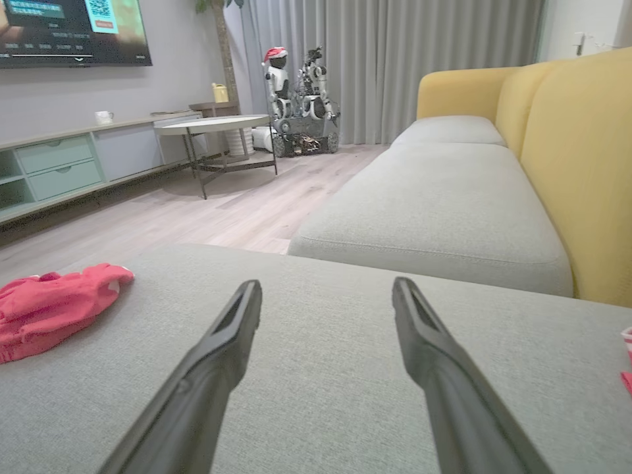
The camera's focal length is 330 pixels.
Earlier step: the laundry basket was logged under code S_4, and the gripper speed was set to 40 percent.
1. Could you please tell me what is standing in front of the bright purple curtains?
The curtains are grey; robots stand there.
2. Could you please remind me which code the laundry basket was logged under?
The laundry basket was logged under code S_4.
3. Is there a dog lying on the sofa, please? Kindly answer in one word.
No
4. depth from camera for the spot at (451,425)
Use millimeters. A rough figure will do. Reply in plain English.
The range from the camera to the spot at (451,425) is 63 millimeters.
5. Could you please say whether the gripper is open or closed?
The gripper is open.
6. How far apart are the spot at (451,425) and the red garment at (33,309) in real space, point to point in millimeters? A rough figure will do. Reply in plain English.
A straight line from the spot at (451,425) to the red garment at (33,309) would be 473 millimeters long.
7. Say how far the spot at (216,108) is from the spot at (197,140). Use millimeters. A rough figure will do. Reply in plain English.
Going straight from the spot at (216,108) to the spot at (197,140) covers 349 millimeters.
